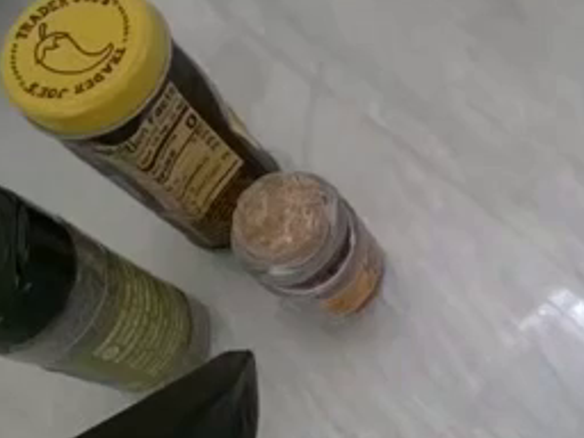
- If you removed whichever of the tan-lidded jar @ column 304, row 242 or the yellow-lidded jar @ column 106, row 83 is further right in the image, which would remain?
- the yellow-lidded jar
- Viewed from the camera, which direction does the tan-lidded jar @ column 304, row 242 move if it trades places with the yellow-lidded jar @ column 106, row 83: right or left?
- left
